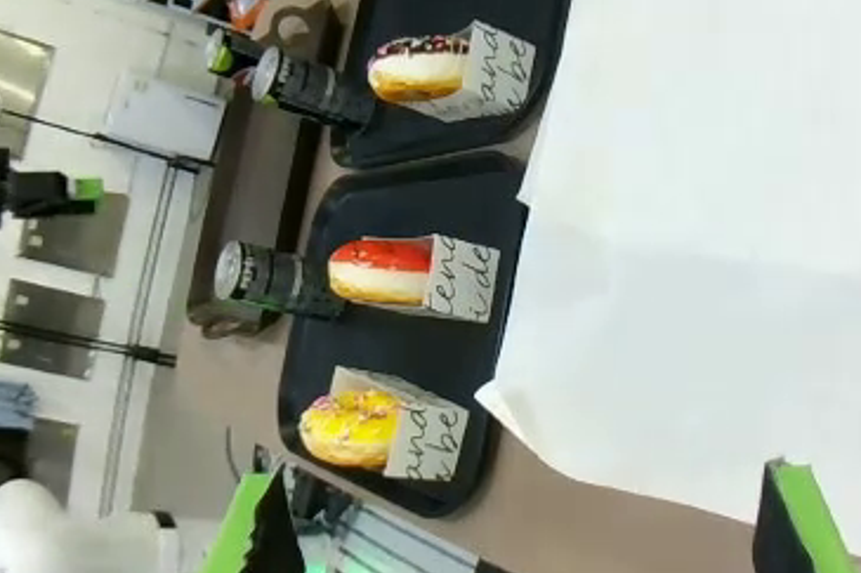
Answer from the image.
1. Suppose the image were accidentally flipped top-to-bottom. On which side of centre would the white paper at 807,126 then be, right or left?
right
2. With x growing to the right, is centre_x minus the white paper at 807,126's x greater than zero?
no
